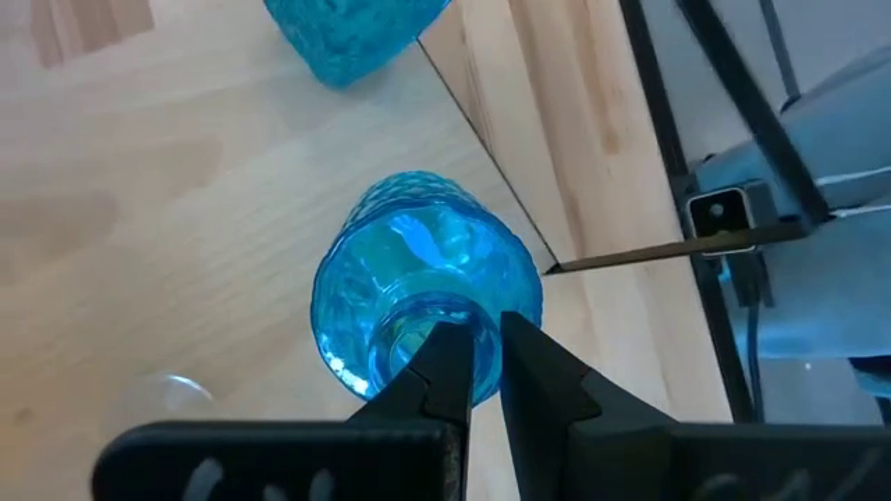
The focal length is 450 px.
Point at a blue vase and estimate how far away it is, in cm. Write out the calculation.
Location: (425, 265)
Edges: (360, 396), (485, 208)
Span in the image = sqrt((485 - 360)^2 + (396 - 208)^2) = 226 px
Physical span ≈ 5.5 cm
Depth = focal length * physical span / span in the image = 450 * 5.5 / 226 = 11.0 cm
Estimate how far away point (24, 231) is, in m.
0.178
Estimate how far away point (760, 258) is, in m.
0.300
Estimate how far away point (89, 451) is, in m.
0.177
